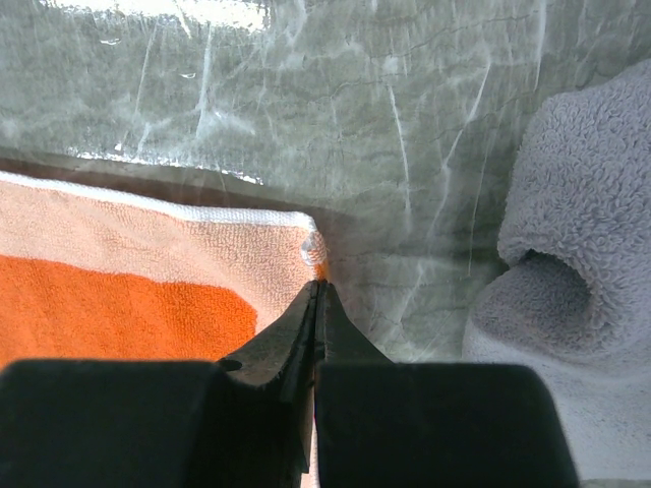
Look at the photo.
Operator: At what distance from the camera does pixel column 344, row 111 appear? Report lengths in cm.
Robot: ~14.3 centimetres
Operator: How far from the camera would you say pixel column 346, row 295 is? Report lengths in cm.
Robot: ~18.2 centimetres
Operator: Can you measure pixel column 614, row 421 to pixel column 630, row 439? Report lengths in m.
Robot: ~0.017 metres
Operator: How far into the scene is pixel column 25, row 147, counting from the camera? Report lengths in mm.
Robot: ~167 millimetres
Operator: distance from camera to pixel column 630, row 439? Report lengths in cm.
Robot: ~17.9 centimetres
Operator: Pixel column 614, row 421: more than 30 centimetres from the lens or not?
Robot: nope
